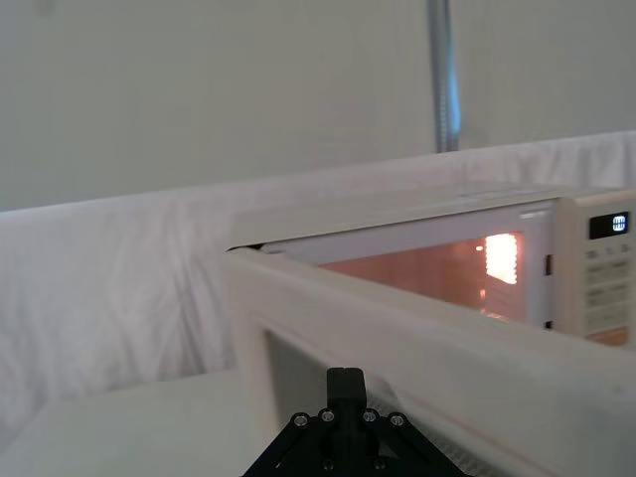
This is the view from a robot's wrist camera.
Of the pair pixel (229, 39) and pixel (492, 129), the one farther out is pixel (492, 129).
In this image, the depth of pixel (551, 73) is roughly 101.4 centimetres.
A string stretched from pixel (214, 415) to pixel (551, 73) would measure 111.2 centimetres.
The camera is separated from pixel (321, 86) by 93.6 centimetres.
The Euclidean distance from pixel (111, 130) to pixel (321, 86) measures 49.0 centimetres.
The direct distance between pixel (492, 129) and pixel (229, 39) works out to 69.1 centimetres.
The distance between the lens and pixel (531, 65) is 100.2 centimetres.
The depth gap between pixel (214, 415) and the farther pixel (111, 130) is 34.6 centimetres.
